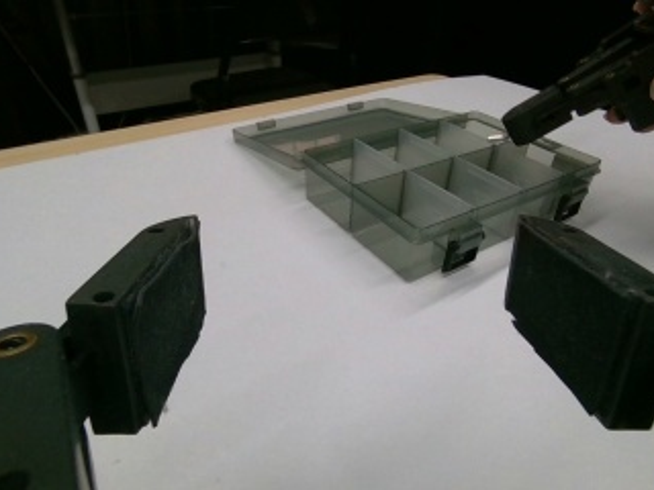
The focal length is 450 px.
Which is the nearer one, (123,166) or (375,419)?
(375,419)

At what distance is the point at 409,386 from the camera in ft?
0.70

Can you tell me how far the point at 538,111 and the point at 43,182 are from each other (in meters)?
0.39

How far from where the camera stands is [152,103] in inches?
64.52

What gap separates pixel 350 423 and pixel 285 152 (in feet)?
0.94

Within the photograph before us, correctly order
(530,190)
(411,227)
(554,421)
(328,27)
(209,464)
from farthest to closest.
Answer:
(328,27) → (530,190) → (411,227) → (554,421) → (209,464)

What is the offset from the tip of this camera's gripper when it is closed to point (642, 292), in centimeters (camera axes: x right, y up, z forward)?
(4.1, -0.6, -4.0)

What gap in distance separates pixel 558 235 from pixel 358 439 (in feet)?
0.44

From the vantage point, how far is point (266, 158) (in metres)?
0.42

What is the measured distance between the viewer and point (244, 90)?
4.038ft

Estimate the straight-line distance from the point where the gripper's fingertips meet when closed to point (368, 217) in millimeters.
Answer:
191

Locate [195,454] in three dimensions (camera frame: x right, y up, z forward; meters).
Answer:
(-0.055, -0.087, 0.184)

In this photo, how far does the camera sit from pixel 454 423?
199mm

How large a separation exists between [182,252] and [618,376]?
83 millimetres

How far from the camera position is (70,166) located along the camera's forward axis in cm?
39.4

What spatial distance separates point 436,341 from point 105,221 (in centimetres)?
24.7

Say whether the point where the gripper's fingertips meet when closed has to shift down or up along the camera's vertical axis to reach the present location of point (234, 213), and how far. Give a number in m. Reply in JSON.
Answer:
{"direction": "up", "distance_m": 0.026}

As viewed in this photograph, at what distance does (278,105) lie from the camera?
588 mm

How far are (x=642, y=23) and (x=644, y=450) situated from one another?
25.5 cm

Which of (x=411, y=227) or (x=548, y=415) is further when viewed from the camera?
(x=411, y=227)

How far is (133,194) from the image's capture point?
35.6 centimetres

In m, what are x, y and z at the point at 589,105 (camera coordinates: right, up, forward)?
(0.168, 0.090, 0.281)

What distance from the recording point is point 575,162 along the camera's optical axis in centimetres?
34.2

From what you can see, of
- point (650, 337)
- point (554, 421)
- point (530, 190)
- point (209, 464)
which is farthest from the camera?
point (530, 190)

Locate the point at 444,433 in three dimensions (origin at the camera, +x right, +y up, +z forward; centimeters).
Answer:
(5.2, -8.4, 19.5)

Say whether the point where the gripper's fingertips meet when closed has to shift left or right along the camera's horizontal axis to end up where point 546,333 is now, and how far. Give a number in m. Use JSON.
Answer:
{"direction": "right", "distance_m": 0.036}

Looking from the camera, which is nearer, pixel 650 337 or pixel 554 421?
pixel 650 337
